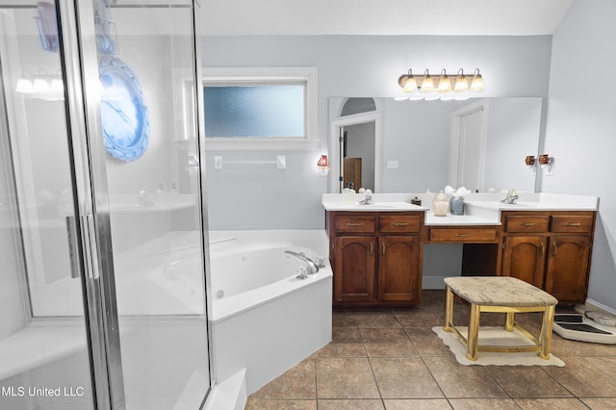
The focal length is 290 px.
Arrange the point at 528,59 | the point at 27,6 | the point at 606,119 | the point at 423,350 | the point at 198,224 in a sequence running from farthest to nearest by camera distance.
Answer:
the point at 528,59, the point at 606,119, the point at 423,350, the point at 198,224, the point at 27,6

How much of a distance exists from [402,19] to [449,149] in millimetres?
1212

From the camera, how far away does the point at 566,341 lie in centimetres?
197

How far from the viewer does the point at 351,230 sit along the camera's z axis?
2.27m

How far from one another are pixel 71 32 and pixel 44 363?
74 cm

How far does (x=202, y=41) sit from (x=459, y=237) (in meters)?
2.78

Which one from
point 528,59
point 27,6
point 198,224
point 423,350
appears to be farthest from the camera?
point 528,59

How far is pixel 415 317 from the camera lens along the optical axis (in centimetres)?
230

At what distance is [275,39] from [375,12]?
0.89 m

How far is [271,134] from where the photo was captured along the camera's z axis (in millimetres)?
2684

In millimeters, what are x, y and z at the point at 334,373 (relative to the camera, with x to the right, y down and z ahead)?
(153, 979, 1664)

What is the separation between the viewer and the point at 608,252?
225cm

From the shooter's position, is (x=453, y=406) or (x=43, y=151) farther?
(x=453, y=406)

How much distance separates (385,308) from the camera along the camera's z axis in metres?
2.43

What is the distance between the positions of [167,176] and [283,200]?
1.72m

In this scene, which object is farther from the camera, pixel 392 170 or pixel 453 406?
pixel 392 170

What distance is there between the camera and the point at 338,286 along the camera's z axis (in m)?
2.29

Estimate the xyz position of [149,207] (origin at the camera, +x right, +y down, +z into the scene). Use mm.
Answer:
(-533, 8, 968)

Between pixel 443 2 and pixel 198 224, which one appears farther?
pixel 443 2

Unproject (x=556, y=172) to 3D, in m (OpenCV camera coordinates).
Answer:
(2.28, -0.30, 2.63)

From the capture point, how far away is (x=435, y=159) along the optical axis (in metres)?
2.69

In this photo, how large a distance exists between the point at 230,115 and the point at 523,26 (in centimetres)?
275

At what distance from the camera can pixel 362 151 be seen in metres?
2.69
